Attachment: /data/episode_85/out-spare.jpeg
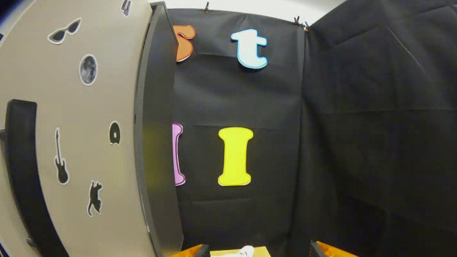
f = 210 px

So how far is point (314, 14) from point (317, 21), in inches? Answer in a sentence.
That's roughly 13.4 inches.
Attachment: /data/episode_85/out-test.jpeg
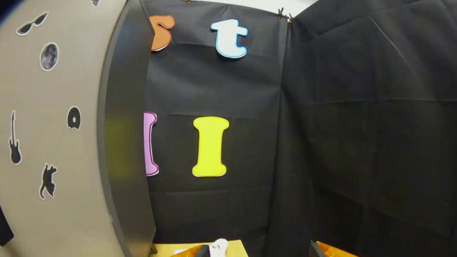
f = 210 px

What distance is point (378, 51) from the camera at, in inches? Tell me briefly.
Estimated at 19.4 inches.
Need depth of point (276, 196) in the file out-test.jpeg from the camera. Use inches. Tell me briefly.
Somewhere near 41.7 inches.
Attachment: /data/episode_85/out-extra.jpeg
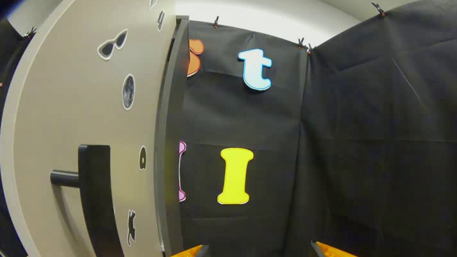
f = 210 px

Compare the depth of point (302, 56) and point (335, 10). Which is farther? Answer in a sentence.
It would be point (335, 10).
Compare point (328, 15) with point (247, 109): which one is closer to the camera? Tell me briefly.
Point (247, 109), it seems.
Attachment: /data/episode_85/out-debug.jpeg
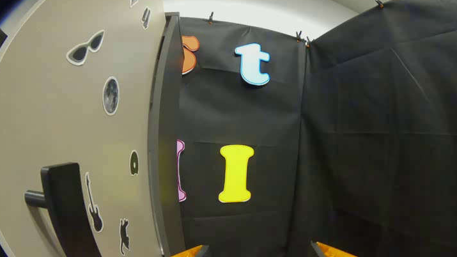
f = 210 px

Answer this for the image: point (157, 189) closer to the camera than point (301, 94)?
Yes.
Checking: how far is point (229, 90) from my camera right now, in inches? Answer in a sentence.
That's 39.7 inches.
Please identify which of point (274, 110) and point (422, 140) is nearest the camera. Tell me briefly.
Going with point (422, 140).
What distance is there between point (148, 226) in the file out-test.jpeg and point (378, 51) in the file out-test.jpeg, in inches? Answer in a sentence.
It's about 40.4 inches.
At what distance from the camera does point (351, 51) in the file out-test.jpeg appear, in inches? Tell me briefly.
About 24.5 inches.
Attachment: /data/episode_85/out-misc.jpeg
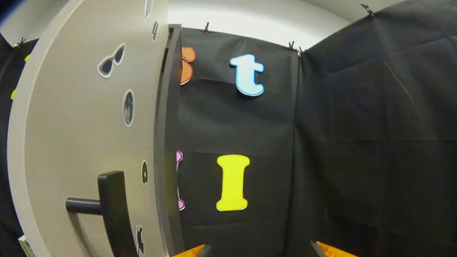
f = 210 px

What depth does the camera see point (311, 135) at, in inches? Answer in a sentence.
The camera is 40.8 inches from point (311, 135).
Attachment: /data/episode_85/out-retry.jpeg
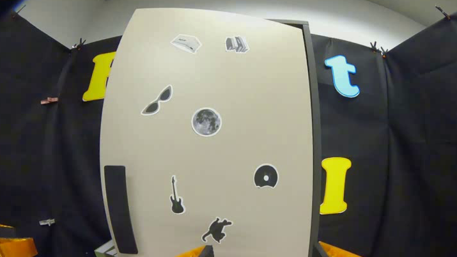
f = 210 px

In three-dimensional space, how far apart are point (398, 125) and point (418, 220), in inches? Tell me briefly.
About 23.6 inches, straight-line.
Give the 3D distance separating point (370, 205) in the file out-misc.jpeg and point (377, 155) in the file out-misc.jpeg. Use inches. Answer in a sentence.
My estimate is 9.0 inches.
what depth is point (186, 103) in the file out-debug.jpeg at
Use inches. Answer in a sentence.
The camera is 36.8 inches from point (186, 103) in the file out-debug.jpeg.
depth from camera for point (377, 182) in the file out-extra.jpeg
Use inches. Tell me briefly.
Depth: 23.2 inches.
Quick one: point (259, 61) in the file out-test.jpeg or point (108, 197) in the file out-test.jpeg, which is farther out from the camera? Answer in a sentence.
My answer is point (259, 61) in the file out-test.jpeg.
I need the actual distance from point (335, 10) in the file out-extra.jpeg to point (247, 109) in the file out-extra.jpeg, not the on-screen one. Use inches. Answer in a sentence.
I get 64.8 inches.
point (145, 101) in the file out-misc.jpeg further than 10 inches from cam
Yes.
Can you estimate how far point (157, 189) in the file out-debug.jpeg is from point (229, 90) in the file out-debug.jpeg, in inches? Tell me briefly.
Roughly 29.0 inches in a straight line.
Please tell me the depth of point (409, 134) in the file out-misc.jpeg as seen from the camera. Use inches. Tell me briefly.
19.3 inches, roughly.
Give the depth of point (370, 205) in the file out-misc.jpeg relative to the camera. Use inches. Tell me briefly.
About 23.5 inches from the camera.
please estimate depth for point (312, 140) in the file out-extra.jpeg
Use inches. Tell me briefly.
41.3 inches, roughly.
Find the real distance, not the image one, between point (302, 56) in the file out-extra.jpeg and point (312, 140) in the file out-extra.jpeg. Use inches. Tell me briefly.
approx 25.2 inches
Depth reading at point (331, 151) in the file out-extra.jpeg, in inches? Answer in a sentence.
I'd say 34.7 inches.
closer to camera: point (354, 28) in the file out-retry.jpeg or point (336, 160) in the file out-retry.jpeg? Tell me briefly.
Point (336, 160) in the file out-retry.jpeg.
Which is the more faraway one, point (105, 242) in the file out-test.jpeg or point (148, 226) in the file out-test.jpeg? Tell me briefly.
Looks like point (148, 226) in the file out-test.jpeg.
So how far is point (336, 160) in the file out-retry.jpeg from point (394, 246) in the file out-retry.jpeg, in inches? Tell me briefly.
Looks like 27.3 inches.
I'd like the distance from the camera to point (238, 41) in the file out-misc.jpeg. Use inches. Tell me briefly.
Around 44.8 inches.
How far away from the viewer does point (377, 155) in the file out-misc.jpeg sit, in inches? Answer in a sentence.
It's 24.4 inches away.
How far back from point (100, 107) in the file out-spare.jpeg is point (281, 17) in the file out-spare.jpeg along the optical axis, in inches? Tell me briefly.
34.3 inches more distance.
